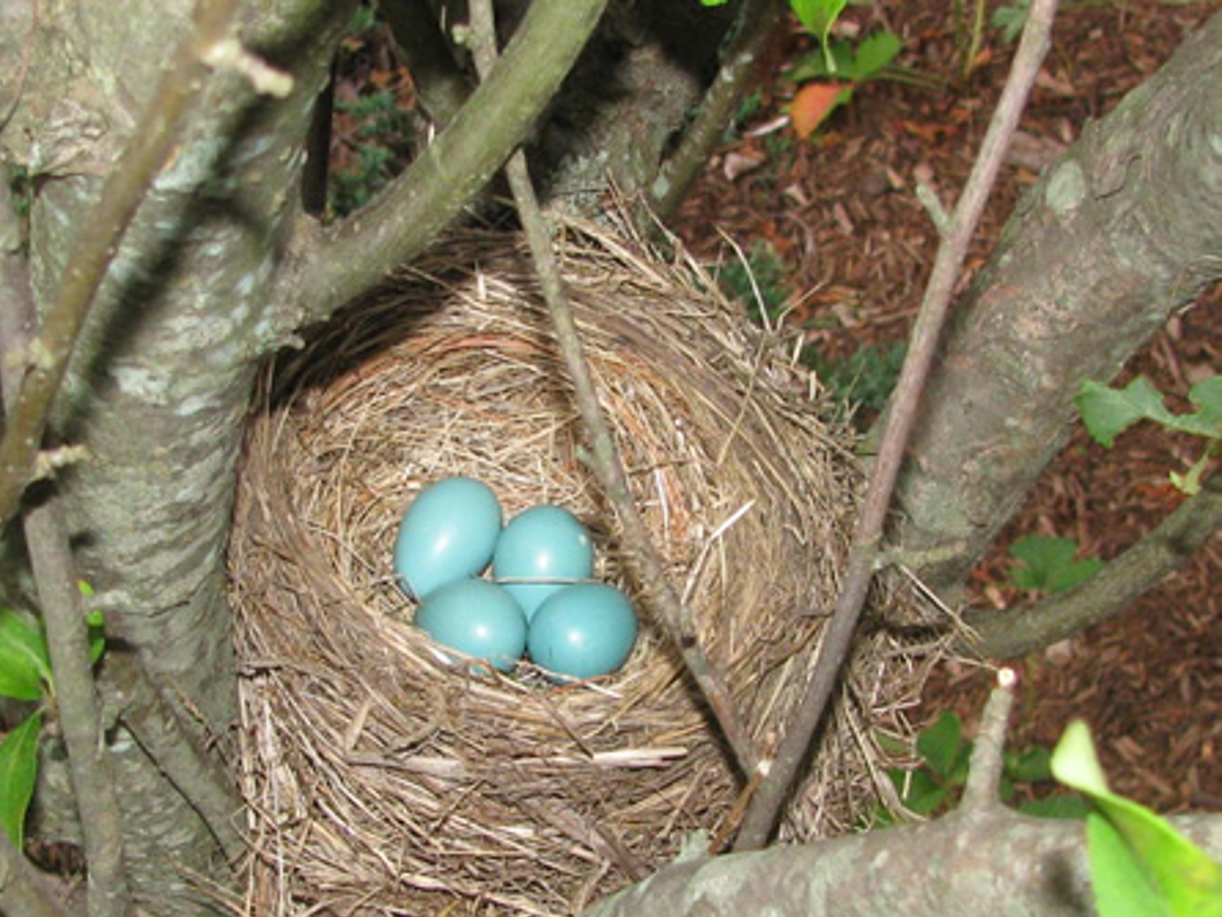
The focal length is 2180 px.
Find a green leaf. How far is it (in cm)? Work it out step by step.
Pixel: (15, 775)
Edge pixels: (12, 841), (34, 712)
Apparent size = sqrt((34 - 12)^2 + (841 - 712)^2) = 131 px
Actual size ≈ 3.0 cm
Depth = focal length * actual size / apparent size = 2180 * 3.0 / 131 = 49.9 cm
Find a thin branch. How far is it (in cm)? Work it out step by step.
Pixel: (177, 753)
Edge pixels: (111, 654), (243, 852)
Apparent size = sqrt((243 - 111)^2 + (852 - 654)^2) = 238 px
Actual size ≈ 6.2 cm
Depth = focal length * actual size / apparent size = 2180 * 6.2 / 238 = 56.8 cm
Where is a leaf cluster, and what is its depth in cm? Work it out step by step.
Pixel: (15, 676)
Edge pixels: (12, 610), (17, 846)
Apparent size = sqrt((17 - 12)^2 + (846 - 610)^2) = 236 px
Actual size ≈ 5.5 cm
Depth = focal length * actual size / apparent size = 2180 * 5.5 / 236 = 50.8 cm
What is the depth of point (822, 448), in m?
0.722
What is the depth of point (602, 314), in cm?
74.9
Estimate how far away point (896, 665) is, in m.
0.702
